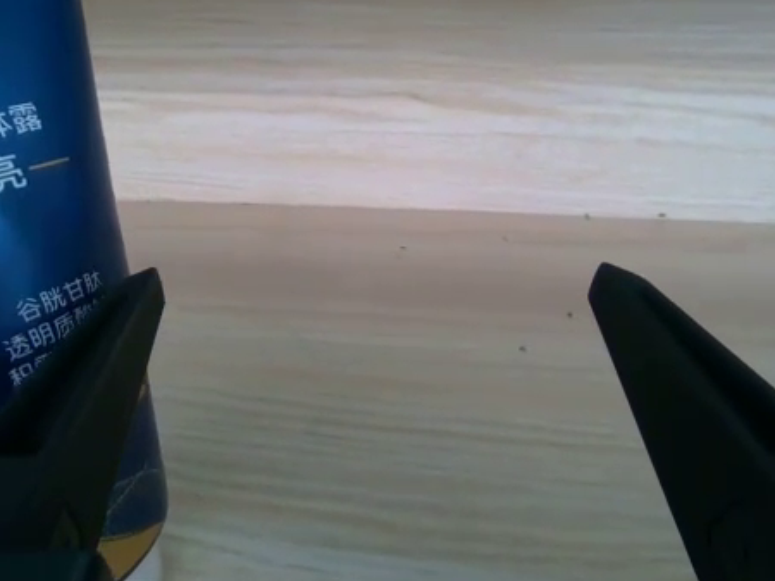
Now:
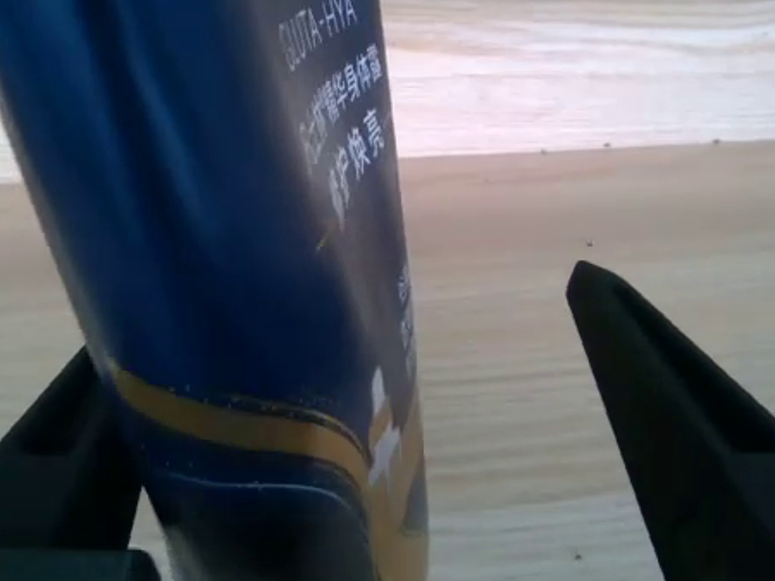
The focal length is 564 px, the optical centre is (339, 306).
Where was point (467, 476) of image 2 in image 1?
[300, 515]
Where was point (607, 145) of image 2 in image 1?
[662, 216]
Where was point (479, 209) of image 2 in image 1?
[477, 266]
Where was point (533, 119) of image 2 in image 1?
[575, 182]
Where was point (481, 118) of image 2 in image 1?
[517, 176]
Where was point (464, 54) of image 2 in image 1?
[498, 112]
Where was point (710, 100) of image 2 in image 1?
out of view
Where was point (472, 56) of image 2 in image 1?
[507, 114]
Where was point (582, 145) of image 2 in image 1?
[633, 214]
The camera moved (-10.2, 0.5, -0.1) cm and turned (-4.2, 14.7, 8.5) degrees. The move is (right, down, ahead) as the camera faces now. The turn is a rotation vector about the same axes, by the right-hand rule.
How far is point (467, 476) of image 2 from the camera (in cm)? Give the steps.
Same point in image 1: (300, 515)
Lens distortion: small
Corrected for the turn = (300, 515) rotated by (4.2, -14.7, -8.5) degrees = (182, 492)
Parallax in x = 182 - 467 = -285 px
Pixels from centre = 182 - 339 = -157 px
Depth = (focal length · move right - pixels from centre · move ahead) / parallax = (564 · (-10.2) - (-157) · (-0.1)) / (-285) = (-5752.8 - 15.7) / (-285) = -5768.5 / (-285) = 20.2 cm
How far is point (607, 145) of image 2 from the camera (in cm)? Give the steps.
Same point in image 1: (662, 216)
Lens distortion: small
Corrected for the turn = (662, 216) rotated by (4.2, -14.7, -8.5) degrees = (477, 151)
Parallax in x = 477 - 607 = -130 px
Pixels from centre = 477 - 339 = 138 px
Depth = (focal length · move right - pixels from centre · move ahead) / parallax = (564 · (-10.2) - 138 · (-0.1)) / (-130) = (-5752.8 - (-13.8)) / (-130) = -5739 / (-130) = 44.1 cm
